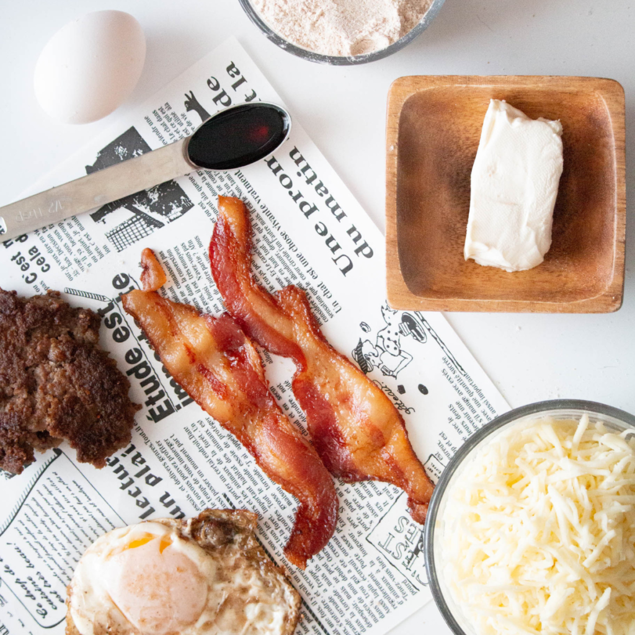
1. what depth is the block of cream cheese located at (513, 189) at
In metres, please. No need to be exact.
The depth is 0.38m.
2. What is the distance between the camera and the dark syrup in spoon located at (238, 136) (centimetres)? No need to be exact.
41cm from the camera.
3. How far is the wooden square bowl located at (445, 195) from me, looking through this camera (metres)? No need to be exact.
About 0.40m from the camera.
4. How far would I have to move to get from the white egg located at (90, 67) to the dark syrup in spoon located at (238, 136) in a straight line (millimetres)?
71mm or so.
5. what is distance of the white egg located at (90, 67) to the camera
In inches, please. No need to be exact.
Around 15in.
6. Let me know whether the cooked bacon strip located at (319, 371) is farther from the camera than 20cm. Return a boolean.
True
